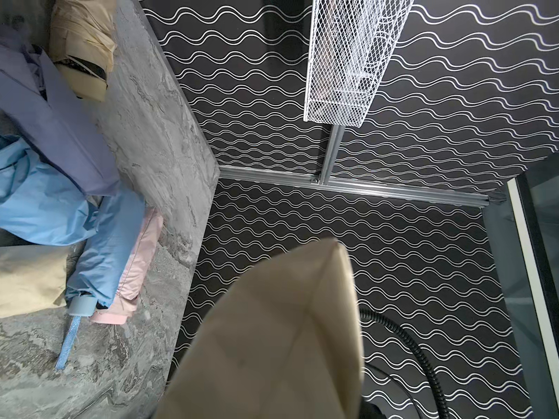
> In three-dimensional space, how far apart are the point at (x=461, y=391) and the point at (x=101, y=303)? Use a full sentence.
A string stretched from the point at (x=461, y=391) to the point at (x=101, y=303) would measure 33.6 inches.
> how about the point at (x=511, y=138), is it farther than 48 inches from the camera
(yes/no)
No
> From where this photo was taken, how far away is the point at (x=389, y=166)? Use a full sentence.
Looking through the camera, the point at (x=389, y=166) is about 30.6 inches away.
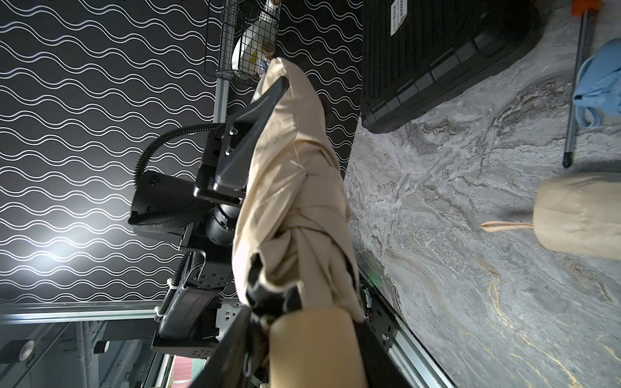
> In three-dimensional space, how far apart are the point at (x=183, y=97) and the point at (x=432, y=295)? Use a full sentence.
A string stretched from the point at (x=183, y=97) to the point at (x=432, y=295) would measure 26.6 inches.
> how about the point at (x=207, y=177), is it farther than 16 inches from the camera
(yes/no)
No
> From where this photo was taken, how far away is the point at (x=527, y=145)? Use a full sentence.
Looking through the camera, the point at (x=527, y=145) is about 10.3 inches away.
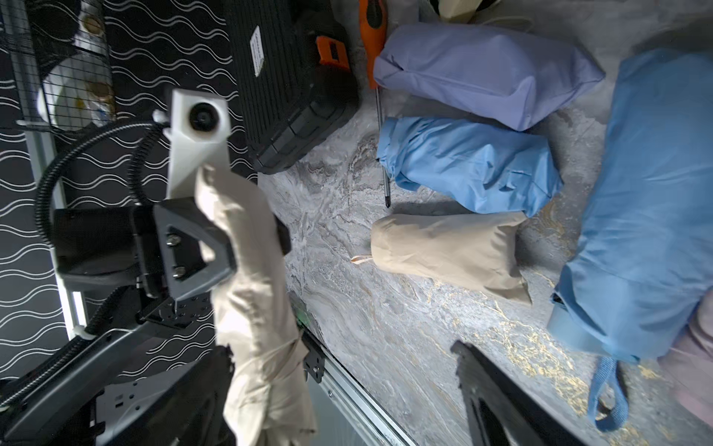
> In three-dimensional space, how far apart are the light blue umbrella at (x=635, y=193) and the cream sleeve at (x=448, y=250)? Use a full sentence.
A string stretched from the light blue umbrella at (x=635, y=193) to the cream sleeve at (x=448, y=250) would measure 4.9 inches.
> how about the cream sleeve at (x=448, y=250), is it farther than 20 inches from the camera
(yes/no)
No
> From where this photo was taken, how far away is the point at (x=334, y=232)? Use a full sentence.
Looking through the camera, the point at (x=334, y=232) is about 17.7 inches away.
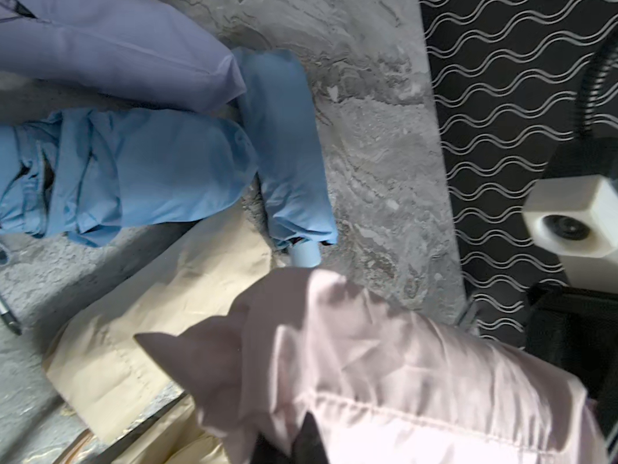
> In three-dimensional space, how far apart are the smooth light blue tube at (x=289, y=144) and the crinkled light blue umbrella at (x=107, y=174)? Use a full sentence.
A string stretched from the smooth light blue tube at (x=289, y=144) to the crinkled light blue umbrella at (x=107, y=174) would measure 6.3 inches.
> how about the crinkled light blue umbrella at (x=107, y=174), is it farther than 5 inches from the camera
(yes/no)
Yes
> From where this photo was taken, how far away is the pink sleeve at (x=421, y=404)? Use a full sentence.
Looking through the camera, the pink sleeve at (x=421, y=404) is about 4.5 inches away.
